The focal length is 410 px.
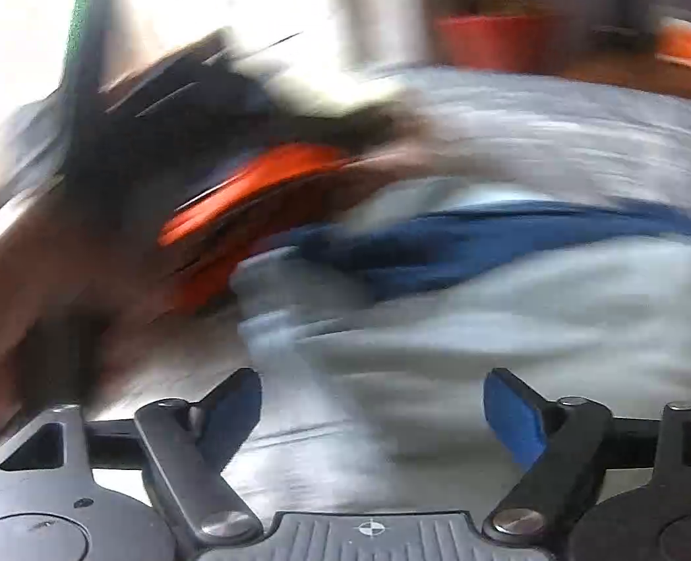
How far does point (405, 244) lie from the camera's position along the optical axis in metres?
0.25

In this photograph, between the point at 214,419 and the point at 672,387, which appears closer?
the point at 214,419

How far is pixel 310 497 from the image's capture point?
0.542 feet

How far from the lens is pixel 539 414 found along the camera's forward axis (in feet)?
0.30

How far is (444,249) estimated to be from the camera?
0.25 metres

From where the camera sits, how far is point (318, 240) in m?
0.26

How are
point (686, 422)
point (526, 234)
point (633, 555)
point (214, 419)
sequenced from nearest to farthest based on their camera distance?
point (633, 555) < point (686, 422) < point (214, 419) < point (526, 234)

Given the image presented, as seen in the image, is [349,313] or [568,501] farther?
[349,313]

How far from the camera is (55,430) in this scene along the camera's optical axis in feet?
0.26

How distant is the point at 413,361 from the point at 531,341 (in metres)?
0.06

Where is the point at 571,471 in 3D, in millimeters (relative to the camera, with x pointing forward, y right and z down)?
(66, 40, 35)

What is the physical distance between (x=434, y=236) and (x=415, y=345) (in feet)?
0.24

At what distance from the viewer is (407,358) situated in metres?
0.20

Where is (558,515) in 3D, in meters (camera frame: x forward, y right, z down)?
(0.056, 0.033, 0.038)

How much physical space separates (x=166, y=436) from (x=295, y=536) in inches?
1.56

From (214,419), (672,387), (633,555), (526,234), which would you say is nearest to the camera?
(633,555)

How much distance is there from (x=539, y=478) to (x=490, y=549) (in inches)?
0.75

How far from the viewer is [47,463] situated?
0.244ft

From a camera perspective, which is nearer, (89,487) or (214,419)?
(89,487)

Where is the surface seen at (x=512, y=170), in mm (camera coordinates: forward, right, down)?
(312, 129, -85)

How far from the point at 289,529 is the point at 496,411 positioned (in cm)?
7.7

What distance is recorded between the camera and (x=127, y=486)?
18.8 cm
